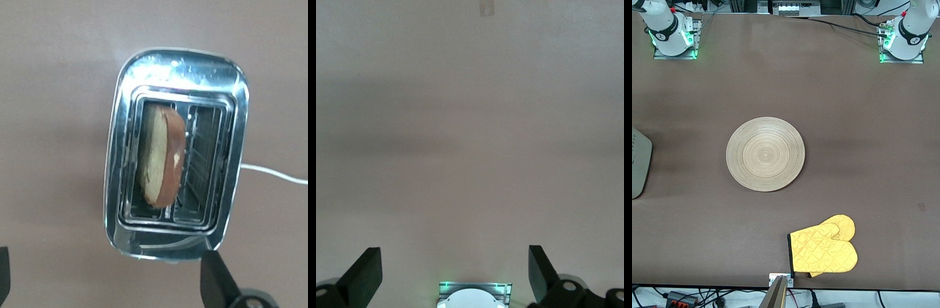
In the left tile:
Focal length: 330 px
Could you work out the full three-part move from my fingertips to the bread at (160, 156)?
4.3 centimeters right, 2.2 centimeters up, 17.2 centimeters forward

